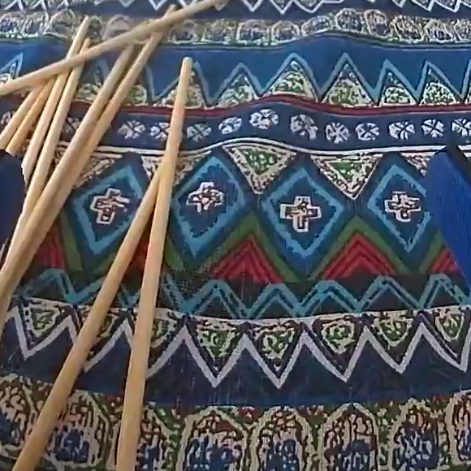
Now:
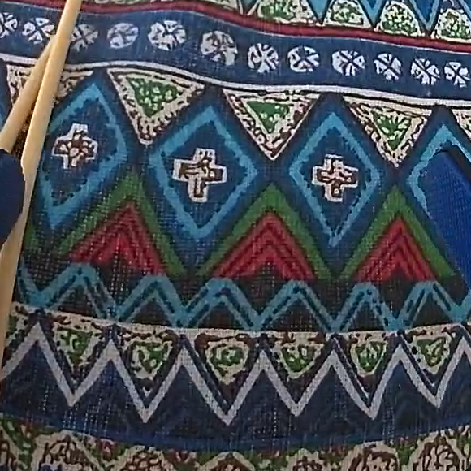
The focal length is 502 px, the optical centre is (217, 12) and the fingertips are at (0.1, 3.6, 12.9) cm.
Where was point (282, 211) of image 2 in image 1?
[366, 231]
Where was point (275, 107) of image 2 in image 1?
[351, 165]
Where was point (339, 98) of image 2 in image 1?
[398, 154]
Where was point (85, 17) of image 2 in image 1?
[198, 119]
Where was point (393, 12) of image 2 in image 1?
[433, 90]
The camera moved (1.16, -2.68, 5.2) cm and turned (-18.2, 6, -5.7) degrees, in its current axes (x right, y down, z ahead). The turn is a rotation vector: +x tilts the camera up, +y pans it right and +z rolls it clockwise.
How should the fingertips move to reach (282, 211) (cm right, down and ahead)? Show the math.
Same point in image 1: (366, 231)
Lens distortion: too large to triangulate
Depth by eye ≈ 12.6 cm
Right of the camera ≈ 1.7 cm
Down from the camera ≈ 5.3 cm
Offset = (right, down, depth) − fingertips = (1.7, 5.3, 12.6) − (0.1, 3.6, 12.9) = (1.6, 1.7, -0.3) cm
Would the fingertips close on that exact spot? maybe
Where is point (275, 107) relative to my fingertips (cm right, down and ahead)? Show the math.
Same point in image 1: (351, 165)
Lens distortion: too large to triangulate
Depth by eye ≈ 14.9 cm
Right of the camera = (x − centre x) × depth ÷ focal length = (275 − 217) × 14.9 ÷ 502 = 1.7 cm
Down from the camera = (y − centre y) × depth ÷ focal length = (107 − 12) × 14.9 ÷ 502 = 2.8 cm
Offset = (right, down, depth) − fingertips = (1.7, 2.8, 14.9) − (0.1, 3.6, 12.9) = (1.6, -0.8, 2.0) cm
Would the fingertips close on that exact spot? no
